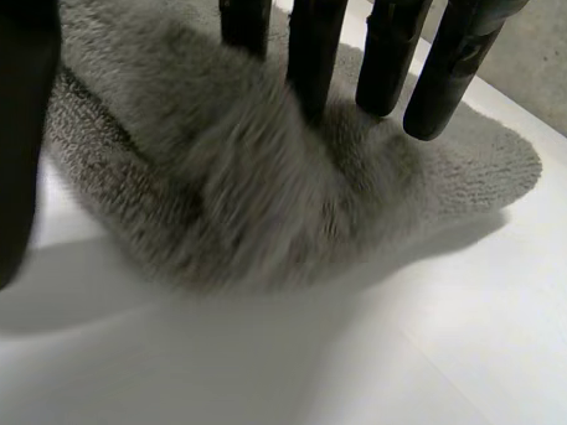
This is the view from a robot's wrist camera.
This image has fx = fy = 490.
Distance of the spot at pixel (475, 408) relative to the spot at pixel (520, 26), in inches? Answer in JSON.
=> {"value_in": 23.3}
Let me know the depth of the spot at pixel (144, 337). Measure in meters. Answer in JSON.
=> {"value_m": 0.124}
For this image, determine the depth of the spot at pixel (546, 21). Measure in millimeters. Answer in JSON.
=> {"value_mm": 610}
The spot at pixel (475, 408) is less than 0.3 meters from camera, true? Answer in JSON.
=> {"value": true}
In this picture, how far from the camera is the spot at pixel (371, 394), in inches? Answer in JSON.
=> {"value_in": 5.6}
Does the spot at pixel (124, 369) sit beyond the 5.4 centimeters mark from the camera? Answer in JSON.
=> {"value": true}
